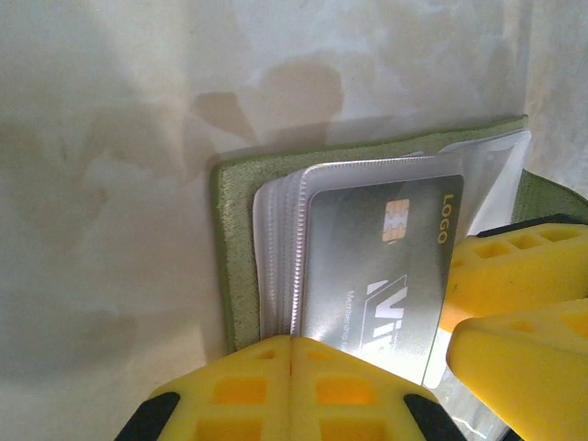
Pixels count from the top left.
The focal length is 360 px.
the worktop @ <110, 138> to the spot at pixel <305, 90> straight line:
44 mm
estimated depth of the spot at pixel <437, 340>:
141 mm
the spot at pixel <367, 319> depth:
100 mm
range the spot at pixel <154, 367> to the spot at pixel <367, 319>:
56 mm
depth reading for the worktop @ <110, 138>:
60 mm
relative depth the spot at pixel <399, 279> wrt the spot at pixel <154, 367>:
25 mm
measured depth of the spot at pixel <305, 90>:
83 mm
the spot at pixel <342, 55> distance from lens:
88 mm
